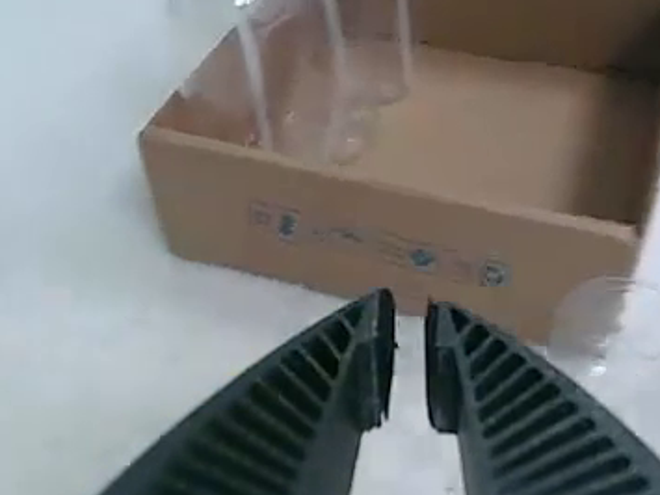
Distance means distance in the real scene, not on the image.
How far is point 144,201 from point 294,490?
24.4 cm

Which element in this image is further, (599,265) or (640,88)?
(640,88)

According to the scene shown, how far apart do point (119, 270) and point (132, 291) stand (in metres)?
0.011

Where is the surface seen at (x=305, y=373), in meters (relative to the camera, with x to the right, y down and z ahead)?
(-0.003, 0.017, 0.117)

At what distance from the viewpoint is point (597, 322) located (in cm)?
24.8

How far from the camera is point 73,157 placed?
1.138ft

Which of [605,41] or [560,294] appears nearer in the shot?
[560,294]

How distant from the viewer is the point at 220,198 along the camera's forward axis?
0.891 feet

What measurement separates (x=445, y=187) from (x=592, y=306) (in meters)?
0.099

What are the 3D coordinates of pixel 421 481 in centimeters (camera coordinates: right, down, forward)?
(2.6, 6.5, 23.7)

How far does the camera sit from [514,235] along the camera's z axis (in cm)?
23.2

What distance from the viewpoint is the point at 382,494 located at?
235 mm

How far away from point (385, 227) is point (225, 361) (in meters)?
0.066

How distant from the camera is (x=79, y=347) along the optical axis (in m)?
0.277

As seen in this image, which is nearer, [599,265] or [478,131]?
[599,265]

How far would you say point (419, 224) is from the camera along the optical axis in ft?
0.800

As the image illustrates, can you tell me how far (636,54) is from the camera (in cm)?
34.5

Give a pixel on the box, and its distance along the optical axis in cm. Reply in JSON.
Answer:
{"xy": [391, 244], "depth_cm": 25.5}
